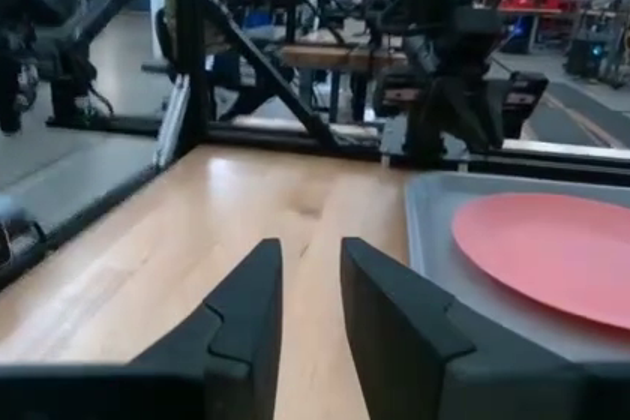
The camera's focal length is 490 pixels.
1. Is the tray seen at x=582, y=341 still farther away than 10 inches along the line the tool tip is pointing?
No.
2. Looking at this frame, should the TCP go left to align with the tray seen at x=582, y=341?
No.
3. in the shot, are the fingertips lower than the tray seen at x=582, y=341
No.
